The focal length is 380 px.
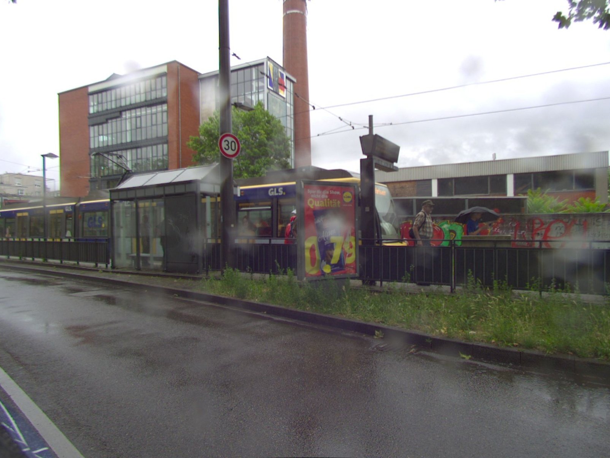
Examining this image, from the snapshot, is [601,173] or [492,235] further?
[601,173]

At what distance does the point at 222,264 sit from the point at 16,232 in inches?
790

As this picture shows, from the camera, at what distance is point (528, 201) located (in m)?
15.8

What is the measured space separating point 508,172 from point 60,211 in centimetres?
2421

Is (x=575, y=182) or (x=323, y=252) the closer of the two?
(x=323, y=252)

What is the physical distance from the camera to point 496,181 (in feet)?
70.0

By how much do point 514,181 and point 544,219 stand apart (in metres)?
6.28

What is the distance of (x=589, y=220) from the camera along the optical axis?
1501cm

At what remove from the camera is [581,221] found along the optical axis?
15.1 metres

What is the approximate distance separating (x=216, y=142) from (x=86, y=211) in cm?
1299

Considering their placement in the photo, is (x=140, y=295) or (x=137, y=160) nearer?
(x=140, y=295)

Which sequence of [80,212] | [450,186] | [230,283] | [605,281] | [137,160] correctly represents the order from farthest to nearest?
[137,160]
[450,186]
[80,212]
[230,283]
[605,281]

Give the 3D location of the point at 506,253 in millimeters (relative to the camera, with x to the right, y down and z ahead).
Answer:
(3584, 421, 6699)

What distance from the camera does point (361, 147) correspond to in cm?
813

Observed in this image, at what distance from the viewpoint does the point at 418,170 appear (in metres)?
23.2

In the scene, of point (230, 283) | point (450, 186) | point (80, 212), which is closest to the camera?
point (230, 283)

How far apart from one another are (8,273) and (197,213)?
33.9ft

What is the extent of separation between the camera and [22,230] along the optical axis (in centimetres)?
2289

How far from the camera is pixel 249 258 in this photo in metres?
9.56

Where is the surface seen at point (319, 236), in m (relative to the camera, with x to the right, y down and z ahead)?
(0.27, 0.13, 7.25)

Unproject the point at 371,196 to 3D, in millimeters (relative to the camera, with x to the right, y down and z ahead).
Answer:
(1401, -661, 8032)

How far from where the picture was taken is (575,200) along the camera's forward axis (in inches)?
773

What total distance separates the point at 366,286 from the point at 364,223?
1280mm
